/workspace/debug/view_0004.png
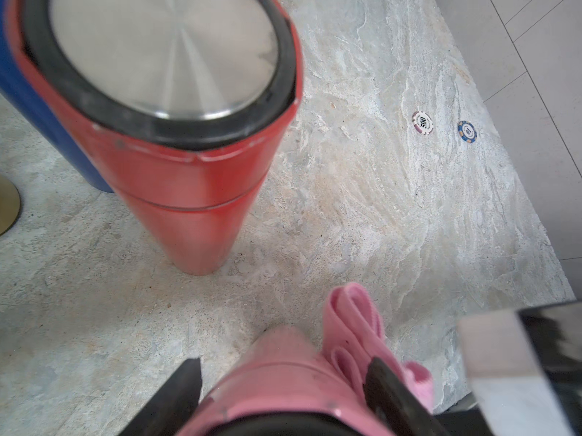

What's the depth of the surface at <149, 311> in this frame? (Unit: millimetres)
222 mm

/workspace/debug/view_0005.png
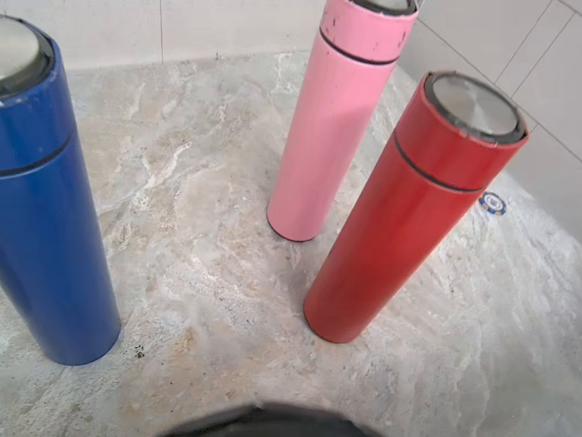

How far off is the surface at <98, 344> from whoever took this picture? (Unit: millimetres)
275 mm

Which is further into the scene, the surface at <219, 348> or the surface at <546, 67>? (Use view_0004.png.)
the surface at <546, 67>

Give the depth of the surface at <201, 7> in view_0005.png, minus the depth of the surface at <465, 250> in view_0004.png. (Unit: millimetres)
209 mm

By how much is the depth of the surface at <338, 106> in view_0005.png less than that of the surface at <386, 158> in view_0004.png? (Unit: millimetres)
54 mm

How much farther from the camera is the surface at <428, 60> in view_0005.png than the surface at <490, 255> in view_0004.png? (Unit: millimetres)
376 mm

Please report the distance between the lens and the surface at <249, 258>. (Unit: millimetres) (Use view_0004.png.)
265 mm

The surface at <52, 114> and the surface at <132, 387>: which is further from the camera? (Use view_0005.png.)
the surface at <132, 387>

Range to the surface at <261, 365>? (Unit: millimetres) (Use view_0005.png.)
322 mm

